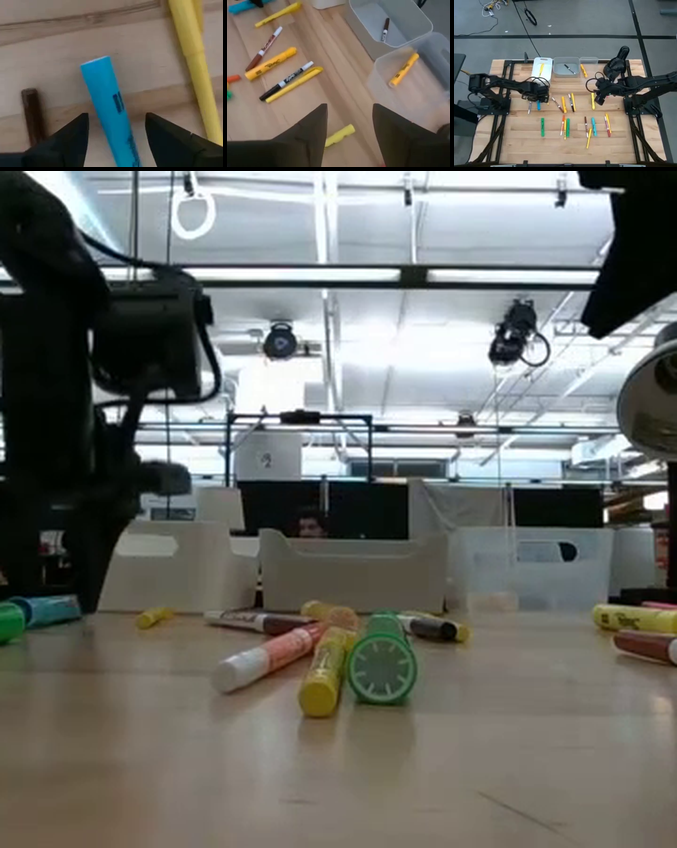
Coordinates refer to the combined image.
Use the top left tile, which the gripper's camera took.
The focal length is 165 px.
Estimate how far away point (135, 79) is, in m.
0.108
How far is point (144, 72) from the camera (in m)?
0.107
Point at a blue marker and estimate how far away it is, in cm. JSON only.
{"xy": [114, 126], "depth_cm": 9.4}
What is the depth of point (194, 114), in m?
0.117
